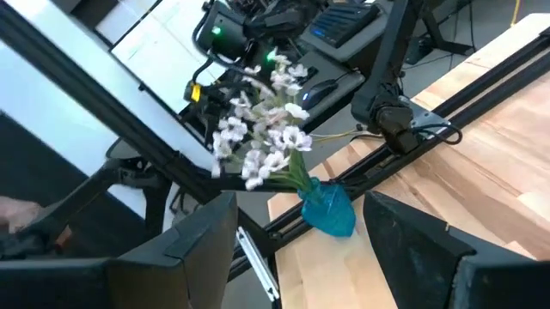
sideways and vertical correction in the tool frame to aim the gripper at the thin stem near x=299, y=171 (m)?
right by 0.017 m, down by 0.109 m
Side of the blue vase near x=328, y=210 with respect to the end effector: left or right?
right
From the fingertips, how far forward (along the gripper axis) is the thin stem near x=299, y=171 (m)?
0.277 m
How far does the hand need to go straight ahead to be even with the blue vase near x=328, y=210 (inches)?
12.7 in
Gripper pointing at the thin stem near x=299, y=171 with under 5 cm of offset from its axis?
no
